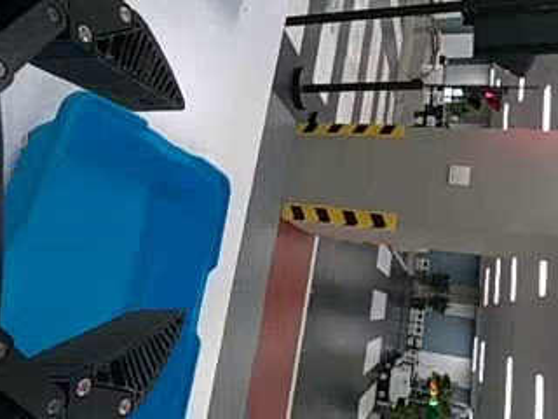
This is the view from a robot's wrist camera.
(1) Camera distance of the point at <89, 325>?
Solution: 42.2 cm
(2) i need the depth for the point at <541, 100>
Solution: 624.3 cm
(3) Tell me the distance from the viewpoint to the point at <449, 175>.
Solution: 228.1 cm
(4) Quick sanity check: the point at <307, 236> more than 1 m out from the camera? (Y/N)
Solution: Y
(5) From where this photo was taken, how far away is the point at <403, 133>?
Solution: 247.7 cm
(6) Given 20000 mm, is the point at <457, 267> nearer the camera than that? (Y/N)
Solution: Y
